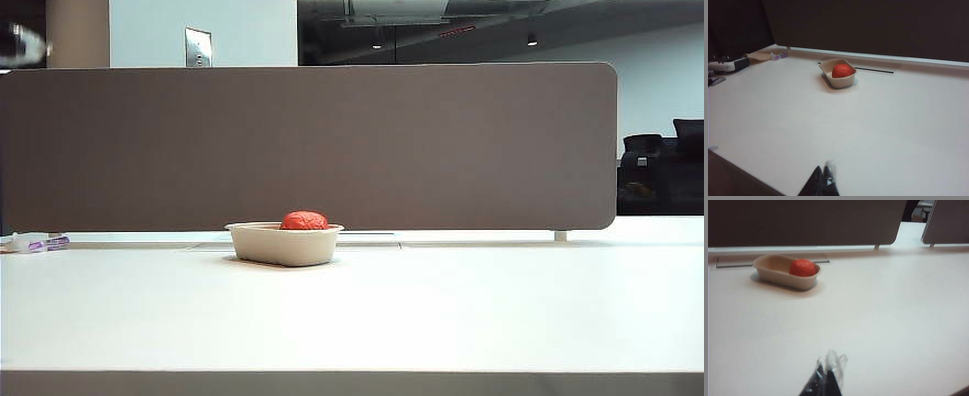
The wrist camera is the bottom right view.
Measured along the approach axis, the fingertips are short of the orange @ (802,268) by 16 inches.
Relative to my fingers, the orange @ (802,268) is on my left.
